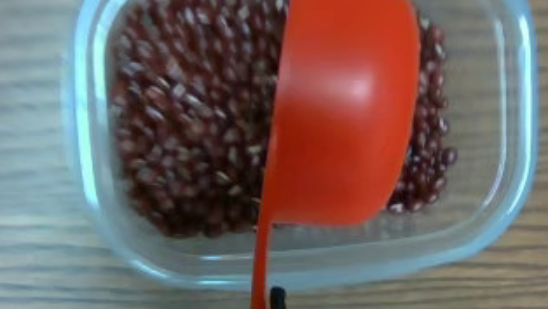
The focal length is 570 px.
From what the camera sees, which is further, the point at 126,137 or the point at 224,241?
the point at 224,241

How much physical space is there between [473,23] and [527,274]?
131mm

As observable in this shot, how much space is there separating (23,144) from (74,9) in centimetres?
6.0

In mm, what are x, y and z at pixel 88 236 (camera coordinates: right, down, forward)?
(-80, 36, 244)

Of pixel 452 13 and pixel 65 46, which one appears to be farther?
pixel 452 13

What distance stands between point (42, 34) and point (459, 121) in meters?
0.194

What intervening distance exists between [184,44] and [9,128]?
0.091 meters

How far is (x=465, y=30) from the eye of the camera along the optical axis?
0.275 metres

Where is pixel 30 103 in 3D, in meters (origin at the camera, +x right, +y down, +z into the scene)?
(-0.102, -0.021, 0.237)

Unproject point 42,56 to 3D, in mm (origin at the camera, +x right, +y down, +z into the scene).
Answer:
(-97, -41, 237)

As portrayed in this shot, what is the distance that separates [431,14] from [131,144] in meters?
0.158

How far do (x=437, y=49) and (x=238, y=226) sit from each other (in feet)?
0.362

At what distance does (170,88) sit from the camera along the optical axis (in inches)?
7.86

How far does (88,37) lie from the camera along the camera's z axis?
171 millimetres

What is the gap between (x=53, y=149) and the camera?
239 millimetres

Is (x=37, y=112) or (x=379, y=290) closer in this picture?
(x=37, y=112)

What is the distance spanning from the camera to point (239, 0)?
0.674ft

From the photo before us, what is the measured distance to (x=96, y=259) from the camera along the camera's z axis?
0.245m

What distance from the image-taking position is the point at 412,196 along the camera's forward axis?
234 mm

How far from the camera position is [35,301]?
241 mm

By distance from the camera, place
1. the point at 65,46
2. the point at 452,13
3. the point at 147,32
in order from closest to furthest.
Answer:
the point at 147,32, the point at 65,46, the point at 452,13

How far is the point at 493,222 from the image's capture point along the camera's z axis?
20.2cm

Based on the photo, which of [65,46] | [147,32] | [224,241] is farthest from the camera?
[65,46]
